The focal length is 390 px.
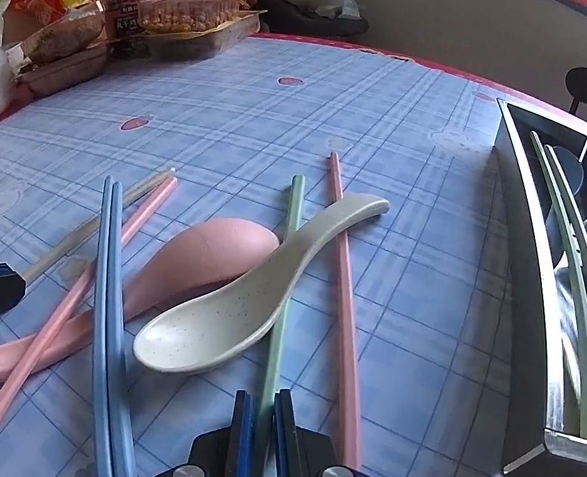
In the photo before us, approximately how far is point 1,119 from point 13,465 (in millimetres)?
459

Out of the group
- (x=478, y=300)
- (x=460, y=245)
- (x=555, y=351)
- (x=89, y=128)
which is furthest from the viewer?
(x=89, y=128)

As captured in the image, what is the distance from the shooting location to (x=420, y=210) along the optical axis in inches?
8.41

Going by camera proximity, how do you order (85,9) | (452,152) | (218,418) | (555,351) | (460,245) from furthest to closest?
(85,9), (452,152), (460,245), (218,418), (555,351)

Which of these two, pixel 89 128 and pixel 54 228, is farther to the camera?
pixel 89 128

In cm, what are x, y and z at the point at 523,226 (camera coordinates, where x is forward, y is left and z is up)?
(16.4, -11.1, 1.0)

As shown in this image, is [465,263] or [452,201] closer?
[465,263]

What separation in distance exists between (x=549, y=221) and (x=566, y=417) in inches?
4.47

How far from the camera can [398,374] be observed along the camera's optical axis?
0.135 m

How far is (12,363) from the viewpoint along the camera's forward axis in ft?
0.399

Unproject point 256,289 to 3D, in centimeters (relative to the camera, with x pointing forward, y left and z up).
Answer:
(15.0, 1.4, -2.0)

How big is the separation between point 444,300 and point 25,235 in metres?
0.236

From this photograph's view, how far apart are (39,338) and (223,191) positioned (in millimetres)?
130

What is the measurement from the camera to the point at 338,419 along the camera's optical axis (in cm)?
12.1

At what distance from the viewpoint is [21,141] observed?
0.307m

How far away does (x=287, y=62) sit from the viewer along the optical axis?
1.422 ft

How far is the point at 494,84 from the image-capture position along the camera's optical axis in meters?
0.446

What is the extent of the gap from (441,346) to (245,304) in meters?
0.081

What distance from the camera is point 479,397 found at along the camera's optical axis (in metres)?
0.127

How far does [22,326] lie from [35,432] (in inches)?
2.29

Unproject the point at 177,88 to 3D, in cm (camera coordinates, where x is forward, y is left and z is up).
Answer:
(36.9, 11.6, 16.0)

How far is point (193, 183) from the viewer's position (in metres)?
0.228

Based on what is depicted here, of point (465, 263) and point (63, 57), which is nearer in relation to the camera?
point (465, 263)
